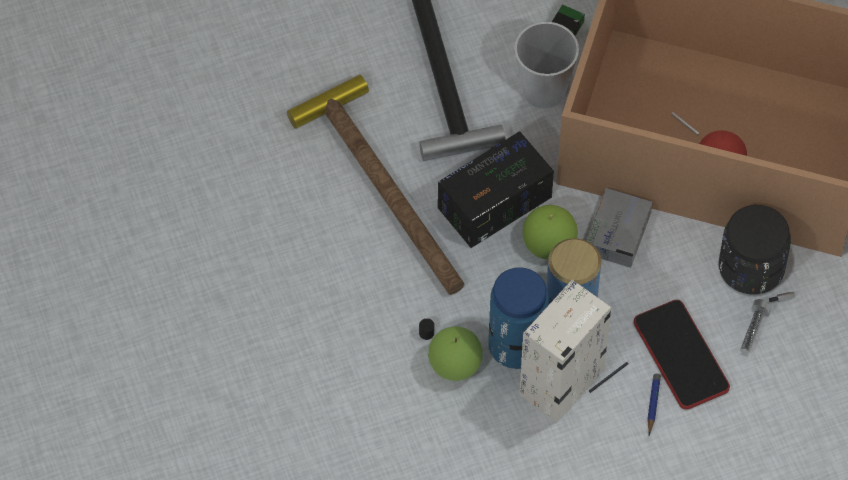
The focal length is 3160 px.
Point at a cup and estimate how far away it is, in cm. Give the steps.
Position in the image: (545, 62)
Edge pixels: (547, 22), (547, 107)
Span in the image = 107 - 22 = 85 px
Real span ≈ 11.4 cm
Distance = focal length · real span / span in the image = 3160 · 11.4 / 85 = 423.8 cm
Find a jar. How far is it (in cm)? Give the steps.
Position in the image: (754, 249)
Edge pixels: (746, 293), (763, 205)
Span in the image = √((763 - 746)² + (293 - 205)²) = 90 px
Real span ≈ 11.7 cm
Distance = focal length · real span / span in the image = 3160 · 11.7 / 90 = 410.8 cm
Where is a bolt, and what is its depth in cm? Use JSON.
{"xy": [758, 314], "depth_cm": 400.6}
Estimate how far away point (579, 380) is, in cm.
391.7
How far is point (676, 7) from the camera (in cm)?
414.4
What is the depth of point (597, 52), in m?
4.114
